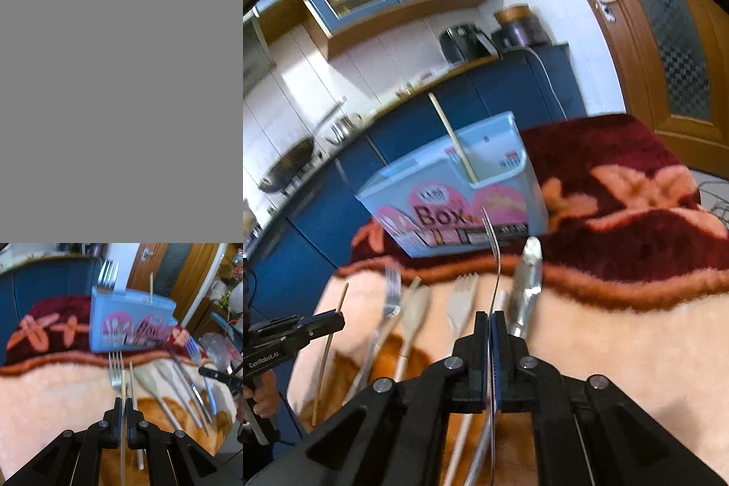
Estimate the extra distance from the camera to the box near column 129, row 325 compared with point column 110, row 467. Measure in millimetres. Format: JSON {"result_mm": 92}
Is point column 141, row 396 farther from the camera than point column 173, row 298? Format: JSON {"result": false}
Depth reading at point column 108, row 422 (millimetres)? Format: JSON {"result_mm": 79}
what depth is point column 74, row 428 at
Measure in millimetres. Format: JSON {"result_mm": 122}
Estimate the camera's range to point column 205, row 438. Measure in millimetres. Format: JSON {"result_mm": 139}
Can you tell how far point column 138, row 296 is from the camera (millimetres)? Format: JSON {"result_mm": 212}
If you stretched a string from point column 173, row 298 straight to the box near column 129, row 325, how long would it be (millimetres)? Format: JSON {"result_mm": 1405}
